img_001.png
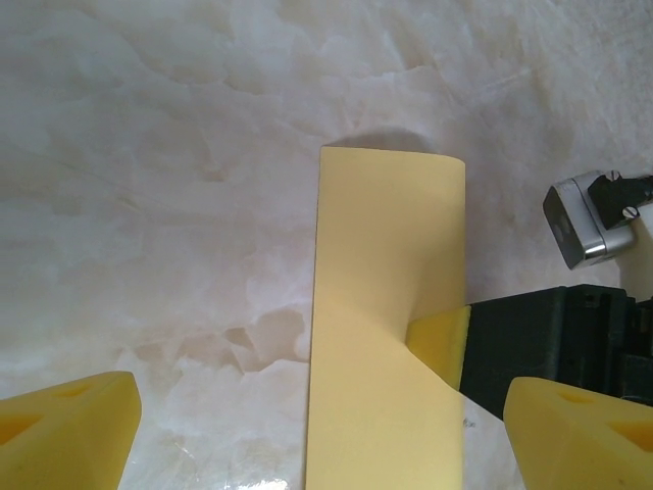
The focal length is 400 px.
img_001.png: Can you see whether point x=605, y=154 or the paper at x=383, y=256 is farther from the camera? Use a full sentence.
Of point x=605, y=154 and the paper at x=383, y=256, the one sitting further away is point x=605, y=154.
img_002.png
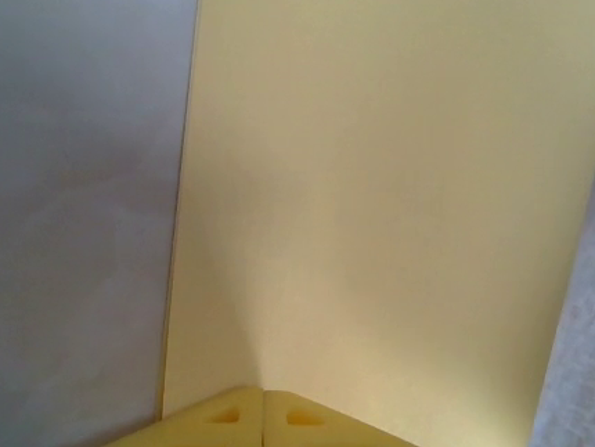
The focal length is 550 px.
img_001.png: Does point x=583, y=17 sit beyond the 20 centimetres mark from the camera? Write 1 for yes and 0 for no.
1
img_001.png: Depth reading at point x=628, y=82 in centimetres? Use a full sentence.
Looking through the camera, point x=628, y=82 is about 47.8 centimetres away.
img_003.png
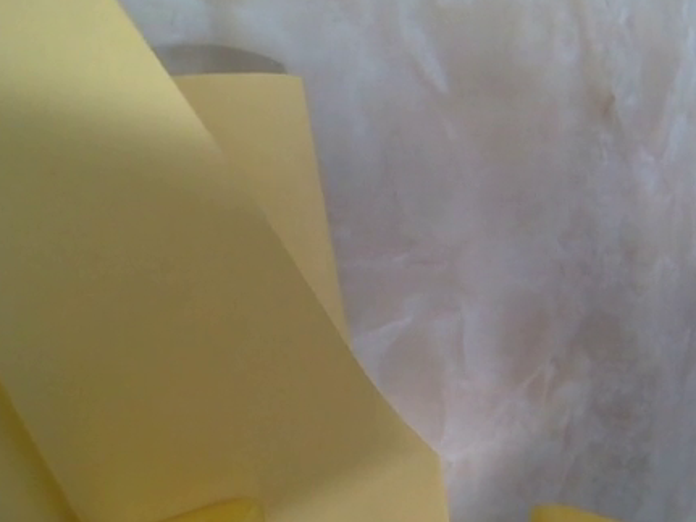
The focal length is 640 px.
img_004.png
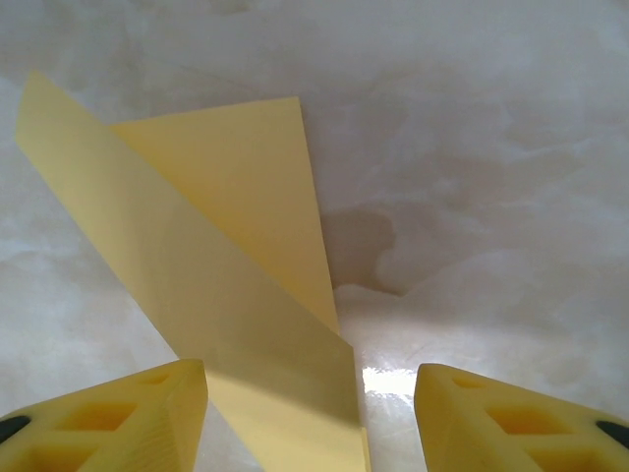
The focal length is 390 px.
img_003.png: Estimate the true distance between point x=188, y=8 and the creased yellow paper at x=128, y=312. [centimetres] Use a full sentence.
The vector from point x=188, y=8 to the creased yellow paper at x=128, y=312 has a length of 4.6 centimetres.
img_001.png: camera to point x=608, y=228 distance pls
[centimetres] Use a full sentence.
The estimated depth of point x=608, y=228 from the camera is 18.0 centimetres.
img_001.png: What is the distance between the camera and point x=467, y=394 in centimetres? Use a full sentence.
The depth of point x=467, y=394 is 16.3 centimetres.
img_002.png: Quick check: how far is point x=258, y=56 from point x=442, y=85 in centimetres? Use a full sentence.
The real-world distance between point x=258, y=56 and point x=442, y=85 is approximately 5.0 centimetres.
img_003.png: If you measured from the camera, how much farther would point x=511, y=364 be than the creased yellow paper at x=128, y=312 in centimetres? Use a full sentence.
With the creased yellow paper at x=128, y=312 set to zero depth, point x=511, y=364 sits at 7.0 centimetres.
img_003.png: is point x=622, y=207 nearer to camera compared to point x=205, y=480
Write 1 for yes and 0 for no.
0
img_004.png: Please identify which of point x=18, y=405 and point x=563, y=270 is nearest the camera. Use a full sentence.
Point x=18, y=405 and point x=563, y=270 differ in depth, and the closer of them is point x=563, y=270.
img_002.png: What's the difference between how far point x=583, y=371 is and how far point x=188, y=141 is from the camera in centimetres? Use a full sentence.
The distance from the camera to point x=583, y=371 exceeds that to point x=188, y=141 by 20.2 centimetres.
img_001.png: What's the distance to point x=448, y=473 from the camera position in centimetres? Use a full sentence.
Measured from the camera, point x=448, y=473 is 22.5 centimetres away.
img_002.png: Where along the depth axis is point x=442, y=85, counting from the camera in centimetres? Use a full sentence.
The camera is separated from point x=442, y=85 by 11.1 centimetres.
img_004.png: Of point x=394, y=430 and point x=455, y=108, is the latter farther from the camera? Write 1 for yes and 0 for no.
0
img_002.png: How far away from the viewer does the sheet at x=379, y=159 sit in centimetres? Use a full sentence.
The camera is separated from the sheet at x=379, y=159 by 10.2 centimetres.
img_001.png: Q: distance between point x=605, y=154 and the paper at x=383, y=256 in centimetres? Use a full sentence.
The distance from point x=605, y=154 to the paper at x=383, y=256 is 35.5 centimetres.
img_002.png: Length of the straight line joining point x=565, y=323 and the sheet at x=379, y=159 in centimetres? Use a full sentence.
The distance separating point x=565, y=323 and the sheet at x=379, y=159 is roughly 16.5 centimetres.
